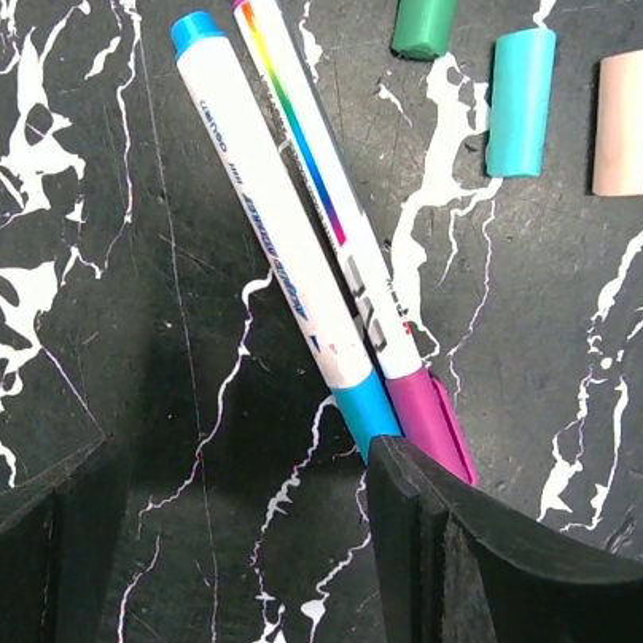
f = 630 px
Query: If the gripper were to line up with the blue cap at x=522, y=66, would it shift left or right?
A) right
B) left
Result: A
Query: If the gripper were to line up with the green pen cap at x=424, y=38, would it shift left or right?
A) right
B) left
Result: A
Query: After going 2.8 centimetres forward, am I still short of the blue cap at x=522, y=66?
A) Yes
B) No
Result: A
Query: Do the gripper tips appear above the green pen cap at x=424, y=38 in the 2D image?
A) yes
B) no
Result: B
